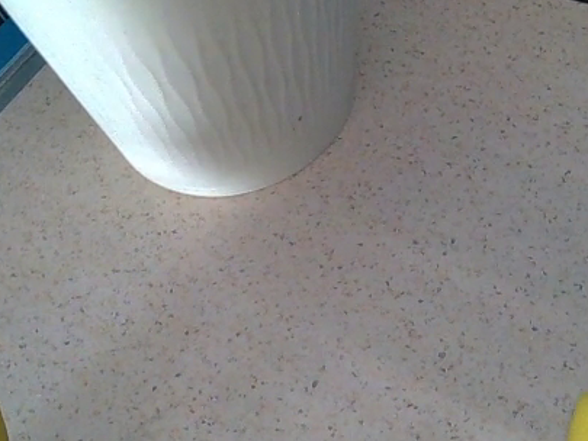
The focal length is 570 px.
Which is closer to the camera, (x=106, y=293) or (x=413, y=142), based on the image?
(x=106, y=293)

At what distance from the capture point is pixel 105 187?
478 mm

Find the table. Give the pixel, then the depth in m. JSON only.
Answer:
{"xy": [420, 279], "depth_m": 0.403}

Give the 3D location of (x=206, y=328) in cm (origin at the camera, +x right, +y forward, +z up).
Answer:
(-6.2, 40.6, -7.7)

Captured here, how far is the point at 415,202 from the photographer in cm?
43.2

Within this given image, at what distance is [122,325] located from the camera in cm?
41.6

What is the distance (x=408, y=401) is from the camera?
1.200 feet

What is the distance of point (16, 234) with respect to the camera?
1.534ft

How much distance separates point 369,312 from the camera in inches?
15.62

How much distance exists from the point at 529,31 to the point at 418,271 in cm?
25.1

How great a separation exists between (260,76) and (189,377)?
20.9 cm

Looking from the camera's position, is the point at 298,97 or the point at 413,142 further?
the point at 413,142

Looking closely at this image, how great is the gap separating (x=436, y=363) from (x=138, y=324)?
8.32 inches

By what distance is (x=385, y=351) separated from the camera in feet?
1.25

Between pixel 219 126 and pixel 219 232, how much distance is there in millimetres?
96

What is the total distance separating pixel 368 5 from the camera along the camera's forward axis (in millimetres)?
539

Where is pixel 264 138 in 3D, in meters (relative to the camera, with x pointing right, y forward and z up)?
(-0.021, 0.407, 0.059)

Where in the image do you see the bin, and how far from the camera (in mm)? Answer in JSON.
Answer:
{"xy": [202, 32], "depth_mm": 304}

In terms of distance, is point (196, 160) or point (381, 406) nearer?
point (381, 406)
